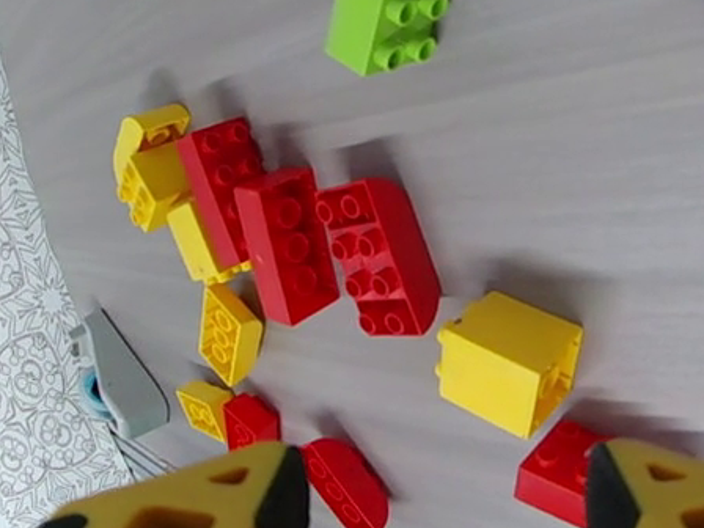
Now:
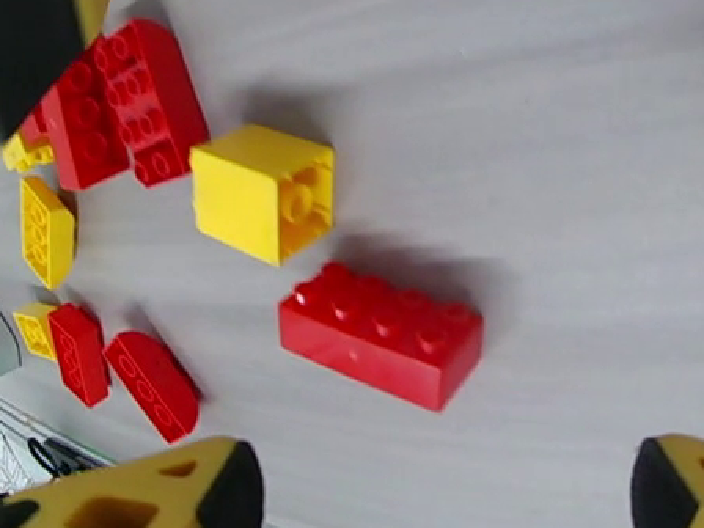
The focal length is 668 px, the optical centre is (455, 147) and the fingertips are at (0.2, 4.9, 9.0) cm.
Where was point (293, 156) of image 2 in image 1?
[551, 343]
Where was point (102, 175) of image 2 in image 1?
[313, 308]
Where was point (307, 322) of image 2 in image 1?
[543, 482]
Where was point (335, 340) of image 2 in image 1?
[572, 500]
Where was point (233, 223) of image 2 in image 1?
[484, 398]
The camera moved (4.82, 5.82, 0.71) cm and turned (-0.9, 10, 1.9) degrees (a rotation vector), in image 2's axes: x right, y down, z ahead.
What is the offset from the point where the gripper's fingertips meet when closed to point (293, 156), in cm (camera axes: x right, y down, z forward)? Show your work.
Same point in image 1: (551, 343)
Lens distortion: small
Corrected for the turn = (551, 343) rotated by (0.9, -10, -1.9) degrees = (440, 328)
Disparity in y = 328 - 156 = 172 px
Pixels from centre = 328 - 147 = 181 px
Depth = (focal length · move down - pixels from centre · move ahead) / disparity = (668 · 5.82 - 181 · 0.71) / 172 = (3887.76 - 128.51) / 172 = 3759.25 / 172 = 21.9 cm
Right of the camera ≈ -5.5 cm
Down from the camera ≈ 0.3 cm
Offset = (right, down, depth) - fingertips = (-5.5, 0.3, 21.9) - (0.2, 4.9, 9.0) = (-5.7, -4.6, 12.9) cm
Would closing now pinch that exact spot? no
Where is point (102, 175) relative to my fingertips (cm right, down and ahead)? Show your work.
Same point in image 1: (313, 308)
Lens distortion: small
Corrected for the turn = (313, 308) rotated by (0.9, -10, -1.9) degrees = (192, 312)
Disparity in y = 312 - 175 = 137 px
Pixels from centre = 312 - 147 = 165 px
Depth = (focal length · move down - pixels from centre · move ahead) / disparity = (668 · 5.82 - 165 · 0.71) / 137 = (3887.76 - 117.15) / 137 = 3770.61 / 137 = 27.5 cm
Right of the camera ≈ -16.3 cm
Down from the camera ≈ 1.3 cm
Offset = (right, down, depth) - fingertips = (-16.3, 1.3, 27.5) - (0.2, 4.9, 9.0) = (-16.5, -3.6, 18.5) cm
Would closing now pinch that exact spot? no
